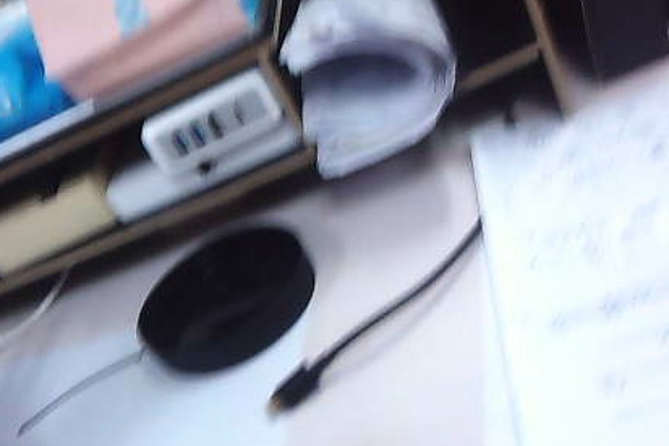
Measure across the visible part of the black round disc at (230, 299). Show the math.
True size ≈ 9.3 cm
Edges: (149, 351), (305, 252)
Apparent size = sqrt((305 - 149)^2 + (351 - 252)^2) = 185 px
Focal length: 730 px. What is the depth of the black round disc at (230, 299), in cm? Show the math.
Depth = focal length * true size / apparent size = 730 * 9.3 / 185 = 36.7 cm
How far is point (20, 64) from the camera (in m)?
0.401
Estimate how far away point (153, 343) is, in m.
0.378
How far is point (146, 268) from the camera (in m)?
0.484
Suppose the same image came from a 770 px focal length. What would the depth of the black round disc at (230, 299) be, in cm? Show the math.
Depth = focal length * true size / apparent size = 770 * 9.3 / 185 = 38.7 cm
